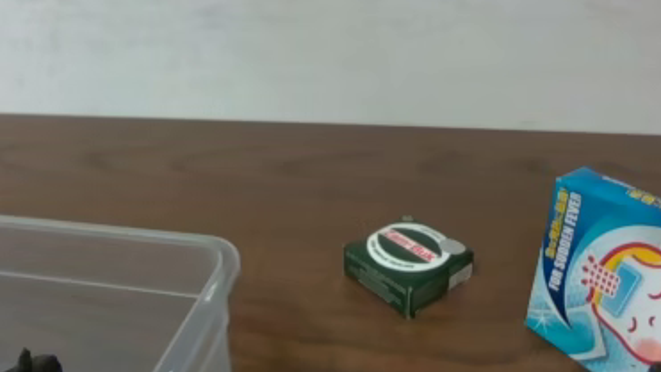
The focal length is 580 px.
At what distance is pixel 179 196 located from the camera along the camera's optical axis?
0.51 m

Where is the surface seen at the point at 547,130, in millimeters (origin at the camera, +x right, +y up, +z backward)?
(228, 58, -597)

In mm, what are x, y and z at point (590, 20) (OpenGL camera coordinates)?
(247, 157, -540)

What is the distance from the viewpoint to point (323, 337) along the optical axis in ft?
1.14

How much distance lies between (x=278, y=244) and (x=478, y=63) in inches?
11.29

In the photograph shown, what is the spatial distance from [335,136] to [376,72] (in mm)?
78

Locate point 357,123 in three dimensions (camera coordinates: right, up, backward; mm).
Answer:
(29, 67, -624)

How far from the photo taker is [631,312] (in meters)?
0.28

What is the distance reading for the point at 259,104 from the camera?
0.63m

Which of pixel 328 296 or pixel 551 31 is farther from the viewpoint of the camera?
pixel 551 31

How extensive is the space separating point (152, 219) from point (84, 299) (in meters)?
0.17

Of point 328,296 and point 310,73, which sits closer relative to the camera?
point 328,296

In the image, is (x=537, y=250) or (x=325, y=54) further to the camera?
(x=325, y=54)

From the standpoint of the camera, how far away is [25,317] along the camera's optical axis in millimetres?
322

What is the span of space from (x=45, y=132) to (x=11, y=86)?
3.41 inches

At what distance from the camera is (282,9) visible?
57.8cm

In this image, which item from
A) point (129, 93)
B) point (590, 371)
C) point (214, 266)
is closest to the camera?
point (214, 266)

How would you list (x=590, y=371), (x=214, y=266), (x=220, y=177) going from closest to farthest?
(x=214, y=266)
(x=590, y=371)
(x=220, y=177)

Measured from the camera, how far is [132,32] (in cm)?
61.7

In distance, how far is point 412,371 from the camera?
32.1 centimetres

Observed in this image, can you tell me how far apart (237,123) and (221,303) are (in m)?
0.42

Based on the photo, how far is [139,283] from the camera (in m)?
0.29

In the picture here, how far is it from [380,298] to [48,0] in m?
0.49
